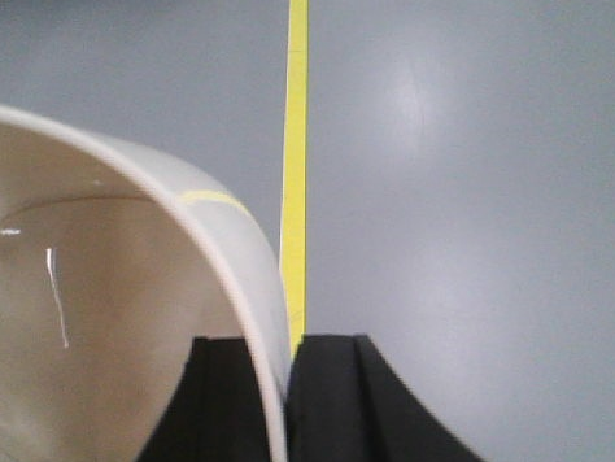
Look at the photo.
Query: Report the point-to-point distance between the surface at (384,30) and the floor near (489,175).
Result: 0.63 m
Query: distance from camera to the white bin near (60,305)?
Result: 0.20 m
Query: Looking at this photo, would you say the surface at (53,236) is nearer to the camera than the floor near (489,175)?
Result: Yep
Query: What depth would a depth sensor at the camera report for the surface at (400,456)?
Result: 0.09 m
